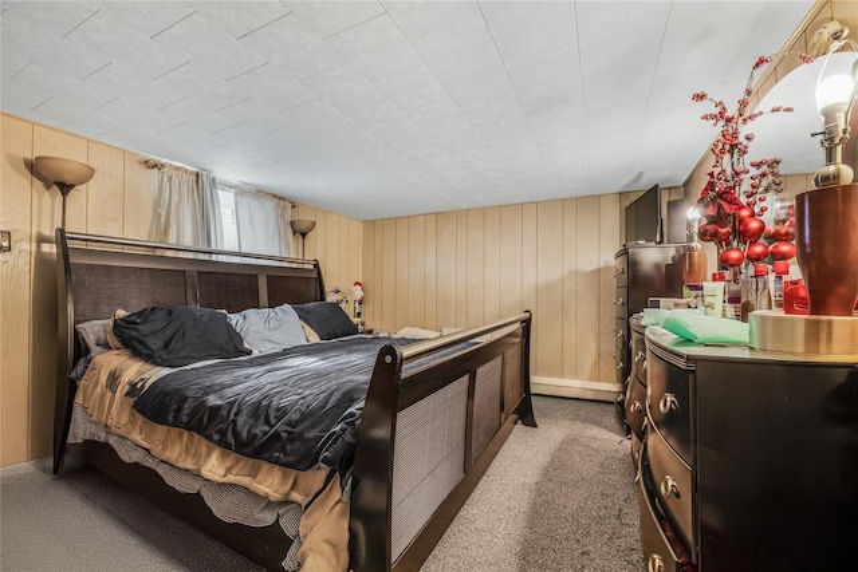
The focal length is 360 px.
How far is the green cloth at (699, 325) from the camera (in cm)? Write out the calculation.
Opposite edges: (660, 322), (749, 341)
True span ≈ 23.6 cm
Span in pixels = √((749 − 660)² + (341 − 322)²) = 91 px
Depth = focal length × true span / span in pixels = 360 × 23.6 / 91 = 93.4 cm
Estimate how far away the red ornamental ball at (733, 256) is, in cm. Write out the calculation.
Opposite edges: (719, 258), (745, 258)
True span ≈ 8.8 cm
Span in pixels = 745 − 719 = 26 px
Depth = focal length × true span / span in pixels = 360 × 8.8 / 26 = 121.8 cm
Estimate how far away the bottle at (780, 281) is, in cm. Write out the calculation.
Opposite edges: (781, 261), (777, 307)
True span ≈ 13.5 cm
Span in pixels = √((781 − 777)² + (307 − 261)²) = 46 px
Depth = focal length × true span / span in pixels = 360 × 13.5 / 46 = 105.7 cm
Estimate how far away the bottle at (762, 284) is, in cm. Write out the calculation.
Opposite edges: (763, 263), (764, 309)
True span ≈ 14.1 cm
Span in pixels = √((764 − 763)² + (309 − 263)²) = 46 px
Depth = focal length × true span / span in pixels = 360 × 14.1 / 46 = 110.3 cm
